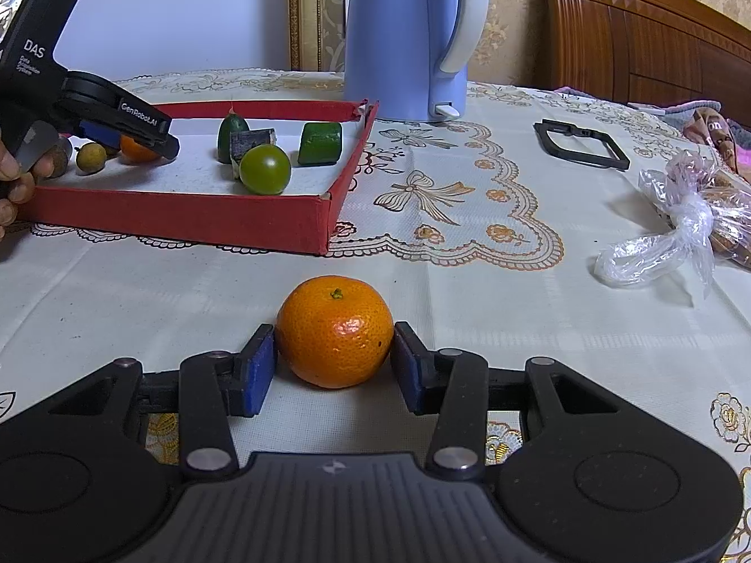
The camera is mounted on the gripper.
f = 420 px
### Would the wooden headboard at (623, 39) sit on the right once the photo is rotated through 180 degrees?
no

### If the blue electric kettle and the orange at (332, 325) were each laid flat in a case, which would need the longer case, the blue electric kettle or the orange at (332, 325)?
the blue electric kettle

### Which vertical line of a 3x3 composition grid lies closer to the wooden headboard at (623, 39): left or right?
right

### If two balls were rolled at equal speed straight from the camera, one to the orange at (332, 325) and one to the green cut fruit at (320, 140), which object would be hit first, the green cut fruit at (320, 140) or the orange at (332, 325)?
the orange

